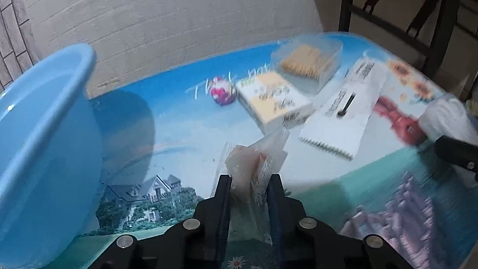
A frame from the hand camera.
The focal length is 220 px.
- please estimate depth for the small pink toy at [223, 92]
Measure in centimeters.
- 21.2 cm.
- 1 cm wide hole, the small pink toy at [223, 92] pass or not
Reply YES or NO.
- NO.
